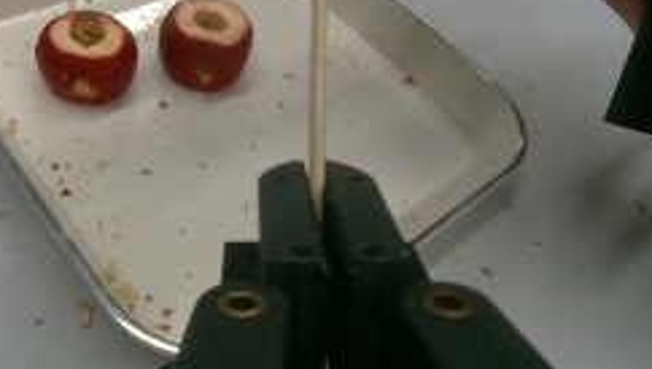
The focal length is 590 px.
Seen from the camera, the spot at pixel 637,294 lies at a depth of 0.196 m.
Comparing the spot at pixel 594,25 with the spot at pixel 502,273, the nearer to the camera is the spot at pixel 502,273.
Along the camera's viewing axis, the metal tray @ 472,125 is 0.213 m out.
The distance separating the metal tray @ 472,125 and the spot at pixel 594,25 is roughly 0.124 m.
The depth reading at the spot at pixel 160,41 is 0.179 m.
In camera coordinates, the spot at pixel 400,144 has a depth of 0.201 m.
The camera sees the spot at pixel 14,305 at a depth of 0.132 m.
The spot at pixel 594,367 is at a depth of 0.174 m.
